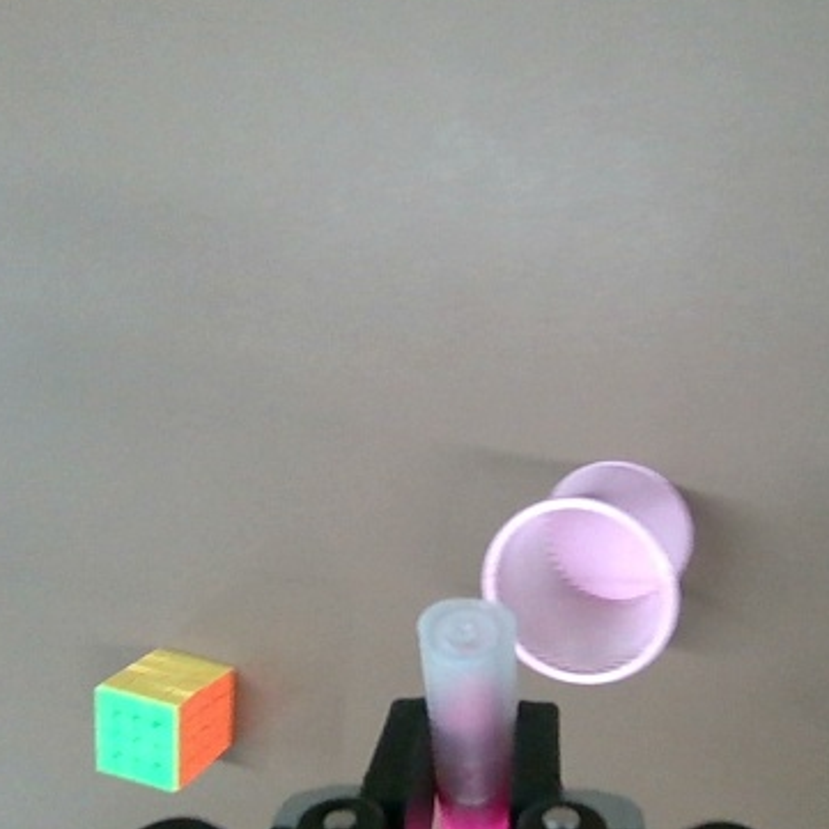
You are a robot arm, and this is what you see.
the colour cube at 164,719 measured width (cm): 8.5
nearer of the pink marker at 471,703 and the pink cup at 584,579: pink marker
